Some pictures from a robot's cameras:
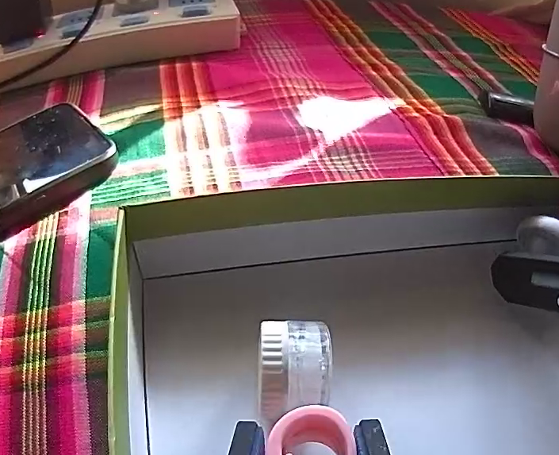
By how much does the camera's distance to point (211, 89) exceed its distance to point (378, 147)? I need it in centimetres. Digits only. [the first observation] 3.9
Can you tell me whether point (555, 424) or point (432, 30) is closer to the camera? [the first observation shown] point (555, 424)
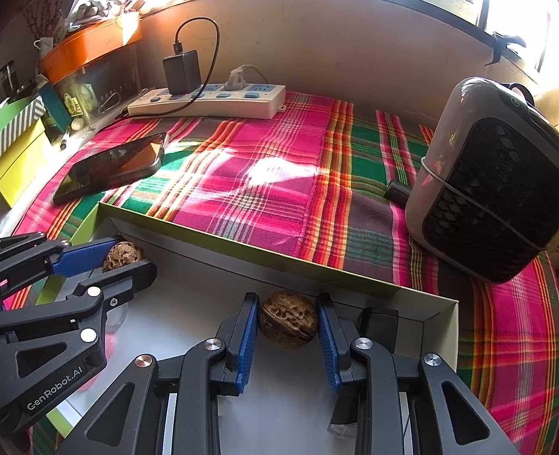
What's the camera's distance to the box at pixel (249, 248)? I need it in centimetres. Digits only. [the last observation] 11.2
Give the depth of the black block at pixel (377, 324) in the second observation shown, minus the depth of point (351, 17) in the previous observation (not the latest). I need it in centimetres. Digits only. -29.4
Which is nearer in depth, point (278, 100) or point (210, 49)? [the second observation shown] point (278, 100)
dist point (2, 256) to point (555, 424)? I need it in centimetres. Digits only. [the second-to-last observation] 21.8
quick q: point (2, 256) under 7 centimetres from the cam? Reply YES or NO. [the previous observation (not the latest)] NO
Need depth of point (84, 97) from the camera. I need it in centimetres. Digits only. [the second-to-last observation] 27.8
